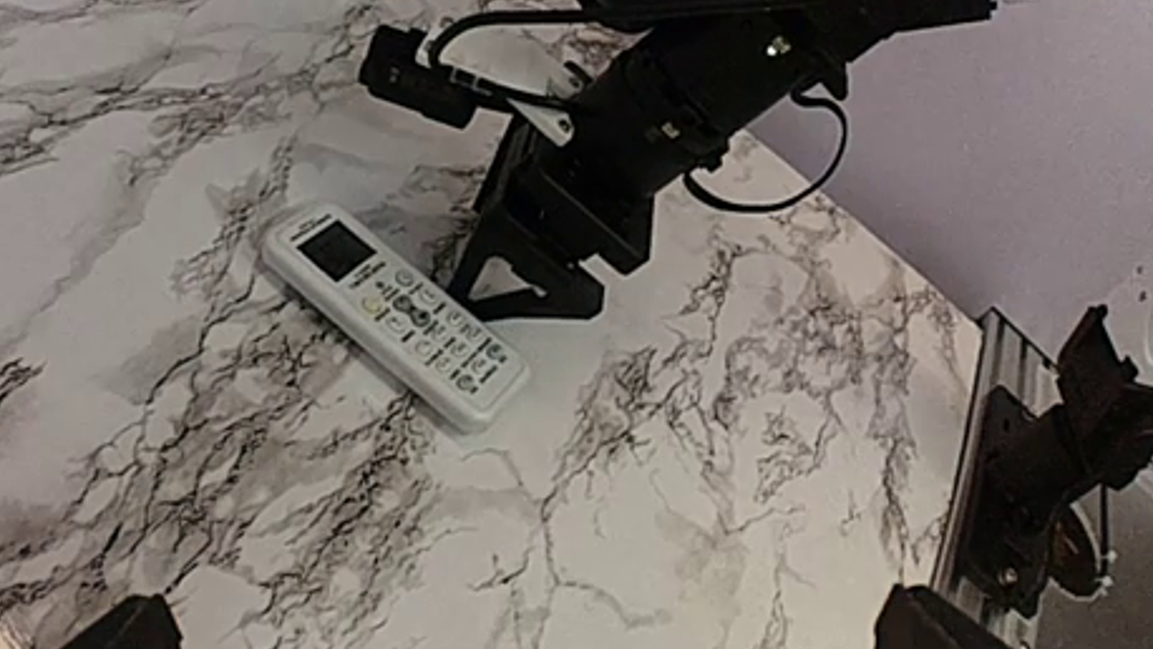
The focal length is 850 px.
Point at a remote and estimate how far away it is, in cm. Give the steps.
Location: (399, 318)
Endpoints: (282, 219), (504, 404)
Span in pixels = √((504 - 282)² + (404 - 219)²) = 289 px
True span ≈ 13.1 cm
Depth = focal length · true span / span in pixels = 850 · 13.1 / 289 = 38.5 cm
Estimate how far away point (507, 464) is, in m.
0.362
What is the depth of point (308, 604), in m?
0.280
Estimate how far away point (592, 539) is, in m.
0.351
